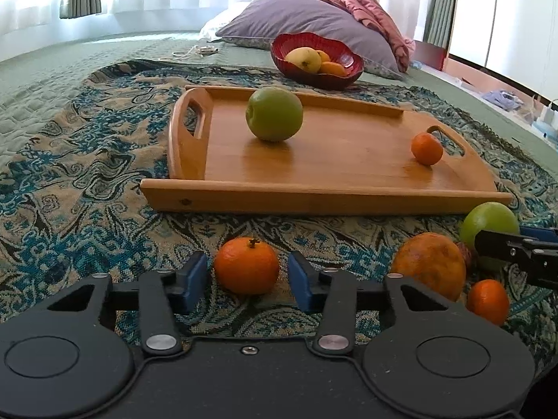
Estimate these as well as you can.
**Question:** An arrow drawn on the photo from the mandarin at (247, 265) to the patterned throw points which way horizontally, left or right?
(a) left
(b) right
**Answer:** a

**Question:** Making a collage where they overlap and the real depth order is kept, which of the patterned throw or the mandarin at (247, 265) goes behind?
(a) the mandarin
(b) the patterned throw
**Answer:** b

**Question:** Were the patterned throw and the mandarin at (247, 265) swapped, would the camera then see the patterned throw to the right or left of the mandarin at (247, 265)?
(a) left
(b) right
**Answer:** b

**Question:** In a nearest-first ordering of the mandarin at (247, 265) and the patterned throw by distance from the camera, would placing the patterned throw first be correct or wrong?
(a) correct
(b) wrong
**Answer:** b

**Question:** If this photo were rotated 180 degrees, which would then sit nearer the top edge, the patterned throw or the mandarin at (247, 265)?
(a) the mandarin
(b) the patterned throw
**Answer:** a

